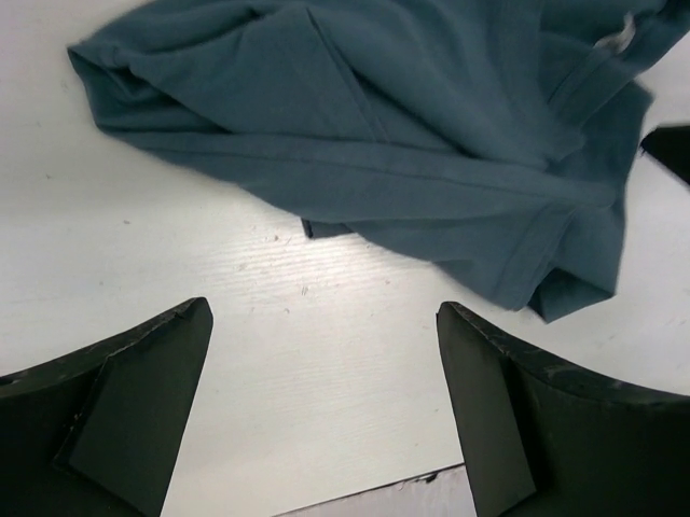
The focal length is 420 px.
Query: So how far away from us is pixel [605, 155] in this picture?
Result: That's 334 mm.
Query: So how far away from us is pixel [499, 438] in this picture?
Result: That's 93 mm.
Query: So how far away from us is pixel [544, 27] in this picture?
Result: That's 289 mm.
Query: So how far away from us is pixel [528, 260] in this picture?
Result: That's 314 mm.
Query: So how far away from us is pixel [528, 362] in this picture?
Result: That's 89 mm.
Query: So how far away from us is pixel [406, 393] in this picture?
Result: That's 368 mm.
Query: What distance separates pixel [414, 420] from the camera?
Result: It's 379 mm away.
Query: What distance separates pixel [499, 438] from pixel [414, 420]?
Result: Best guess: 306 mm.
